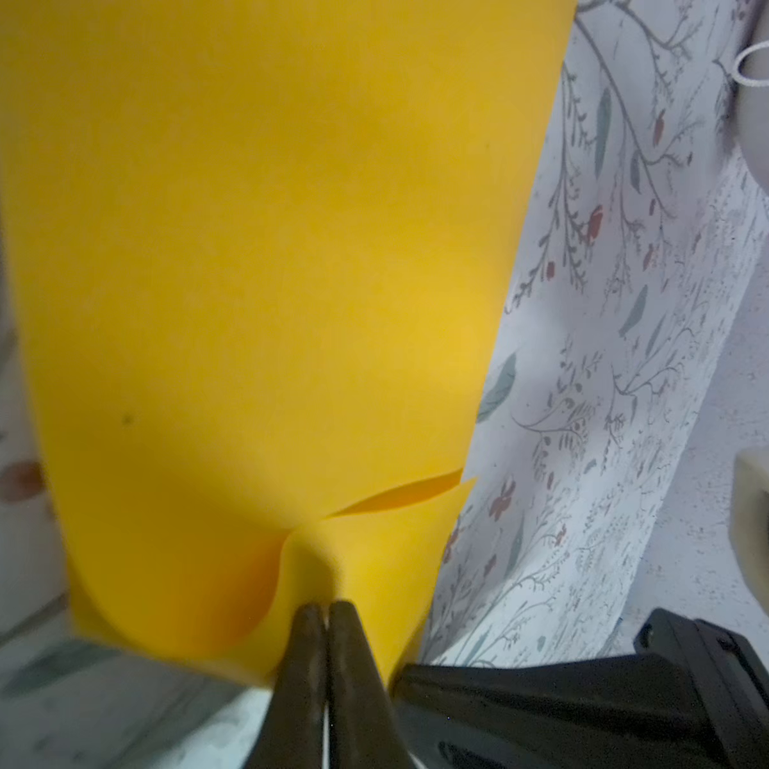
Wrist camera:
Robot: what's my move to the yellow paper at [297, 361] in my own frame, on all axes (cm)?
left: 0.5cm, up: 5.8cm and forward: 0.5cm
